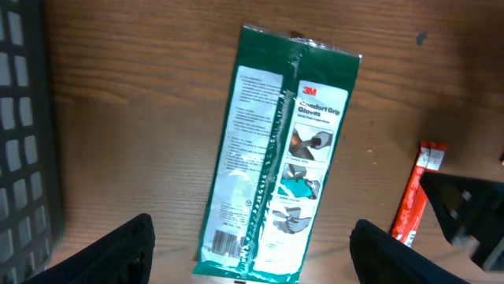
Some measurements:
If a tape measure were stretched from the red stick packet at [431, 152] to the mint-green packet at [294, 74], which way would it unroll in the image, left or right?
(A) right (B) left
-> B
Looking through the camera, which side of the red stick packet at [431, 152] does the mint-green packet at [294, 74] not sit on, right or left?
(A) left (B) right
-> B
